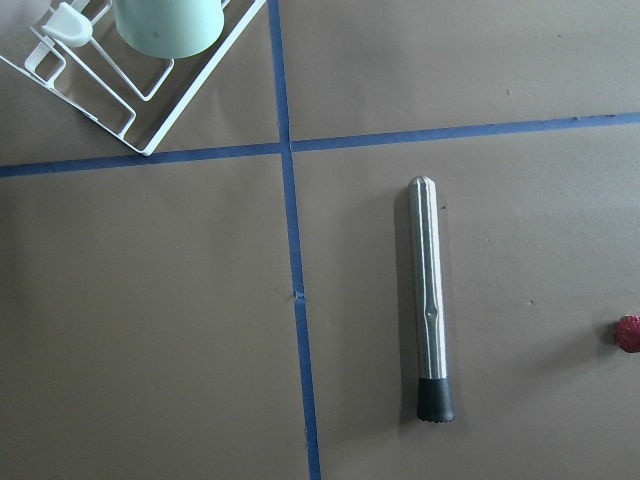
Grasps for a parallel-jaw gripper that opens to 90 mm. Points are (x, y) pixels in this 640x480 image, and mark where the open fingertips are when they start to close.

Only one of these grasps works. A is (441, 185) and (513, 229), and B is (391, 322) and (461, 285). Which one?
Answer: B

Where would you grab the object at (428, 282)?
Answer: [[402, 296], [451, 294]]

